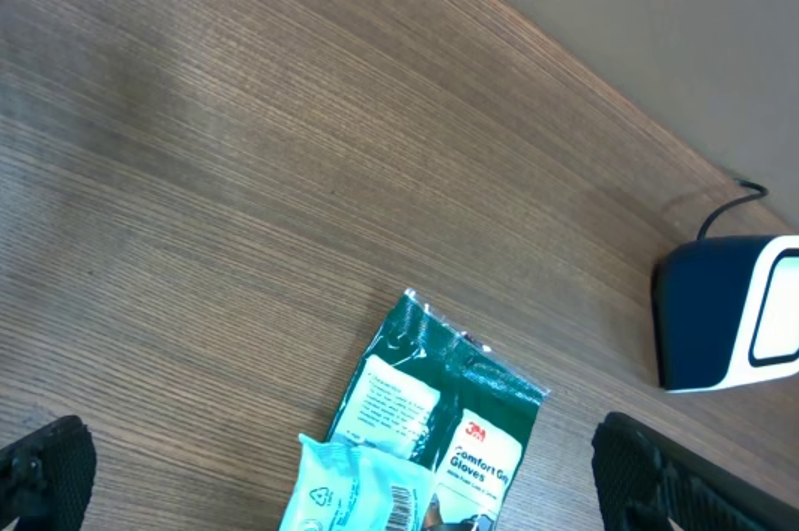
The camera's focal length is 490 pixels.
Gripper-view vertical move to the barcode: Down.
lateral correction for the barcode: Right.
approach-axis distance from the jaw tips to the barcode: 103 millimetres.
